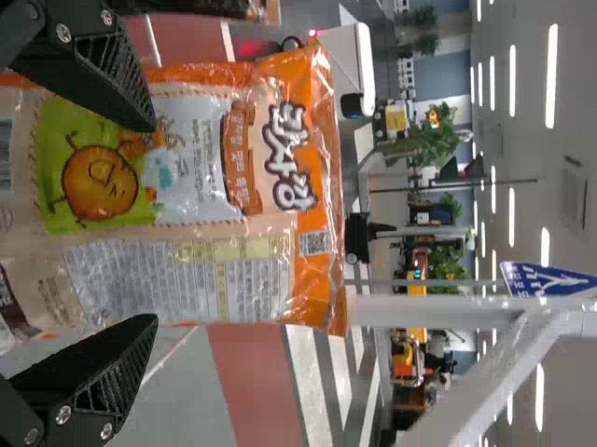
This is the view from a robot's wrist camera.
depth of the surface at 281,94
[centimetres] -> 19.3
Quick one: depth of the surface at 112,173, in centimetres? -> 17.0
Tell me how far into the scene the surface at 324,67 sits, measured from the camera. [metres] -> 0.208
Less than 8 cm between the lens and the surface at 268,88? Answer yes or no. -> no
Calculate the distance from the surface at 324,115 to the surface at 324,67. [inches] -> 1.1
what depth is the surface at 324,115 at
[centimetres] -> 20.7
